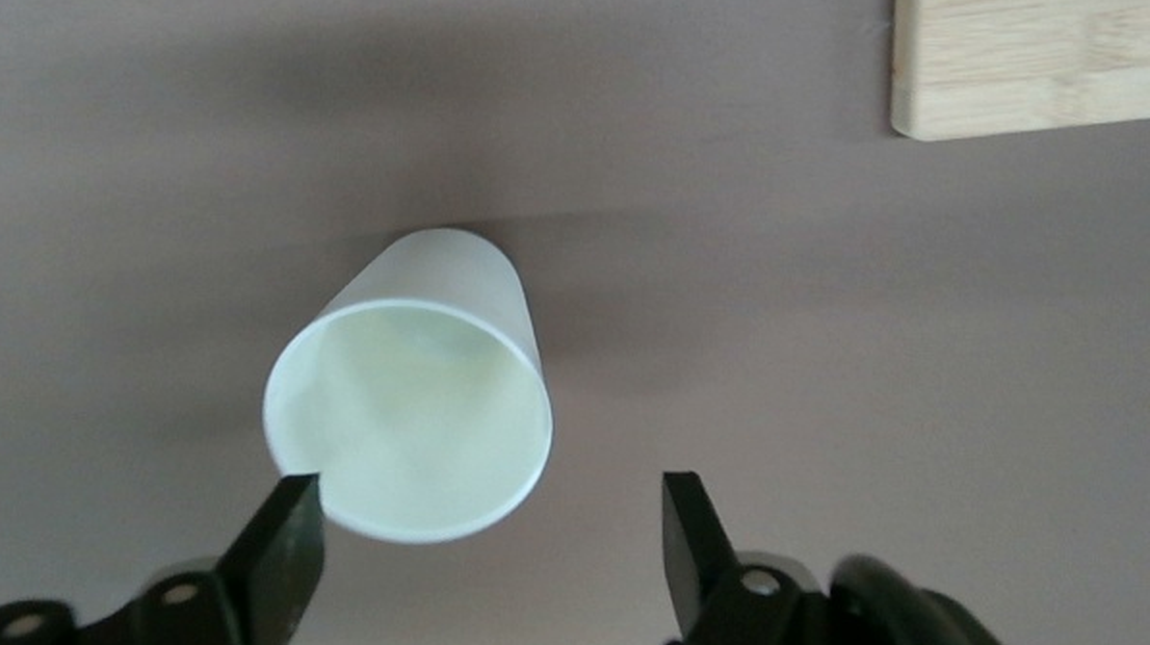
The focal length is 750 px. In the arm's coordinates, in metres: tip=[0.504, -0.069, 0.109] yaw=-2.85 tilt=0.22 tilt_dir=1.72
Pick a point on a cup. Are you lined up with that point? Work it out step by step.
Cup: at (420, 426)
Going straight down, the gripper lands at: (514, 291)
Gap right in the picture ≈ -0.027 m
Gap up in the picture ≈ -0.023 m
Picture right, in the arm's axes = (cos(yaw), sin(yaw)) = (cos(-2.85), sin(-2.85)) = (-0.958, -0.287)
Picture up, in the arm's axes = (-sin(yaw), cos(yaw)) = (0.287, -0.958)
Move = gap right · picture right + gap up · picture up = -0.027 · (-0.958, -0.287) + (-0.023) · (0.287, -0.958) = (0.019, 0.030) m
Goal = tip + move = (0.504, -0.069) + (0.019, 0.030) = (0.523, -0.039) m
Distance to move = √(0.019² + 0.030²) = 0.036 m
Lined up (within 0.02 m)? 0.036 ≥ 0.02, so no
